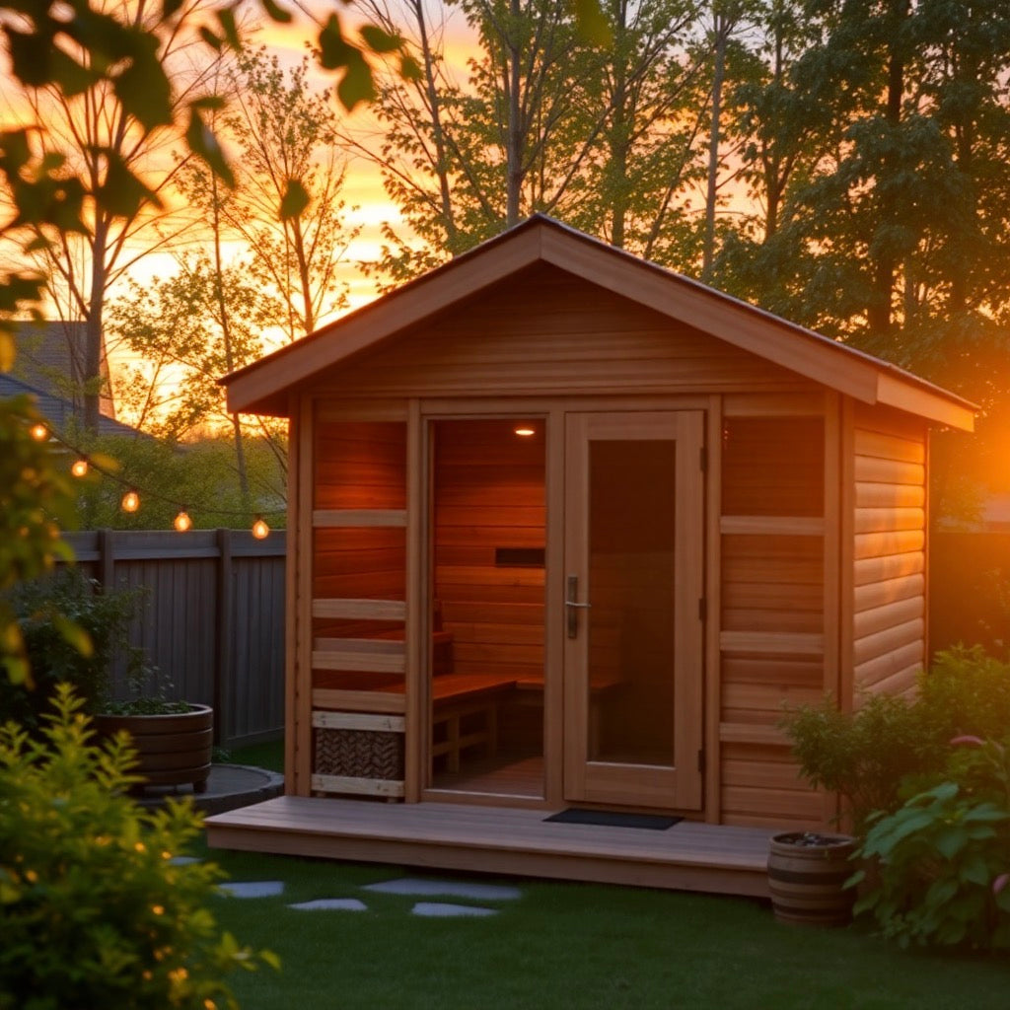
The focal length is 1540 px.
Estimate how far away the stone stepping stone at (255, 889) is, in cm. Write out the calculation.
Edge pixels: (219, 891), (284, 889)
True size: about 31.2 cm
Apparent size = sqrt((284 - 219)^2 + (891 - 889)^2) = 65 px
Distance = focal length * true size / apparent size = 1540 * 31.2 / 65 = 739.2 cm
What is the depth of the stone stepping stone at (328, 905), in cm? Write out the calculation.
Edge pixels: (289, 904), (366, 905)
True size: about 35.6 cm
Apparent size = sqrt((366 - 289)^2 + (905 - 904)^2) = 77 px
Distance = focal length * true size / apparent size = 1540 * 35.6 / 77 = 712.0 cm
